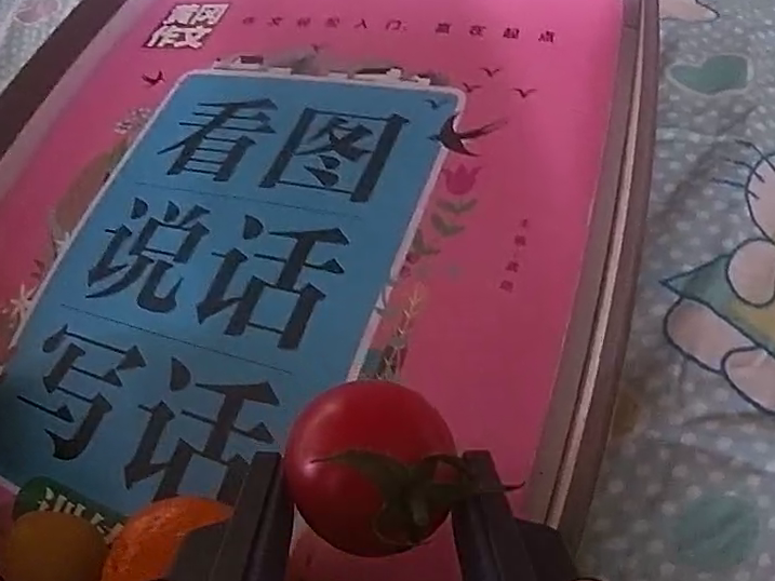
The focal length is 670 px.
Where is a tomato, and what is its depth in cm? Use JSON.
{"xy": [373, 469], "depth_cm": 10.1}
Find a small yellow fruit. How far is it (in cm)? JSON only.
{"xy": [55, 556], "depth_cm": 13.1}
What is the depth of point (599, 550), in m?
0.135
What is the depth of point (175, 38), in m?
0.258
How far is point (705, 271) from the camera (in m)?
0.166
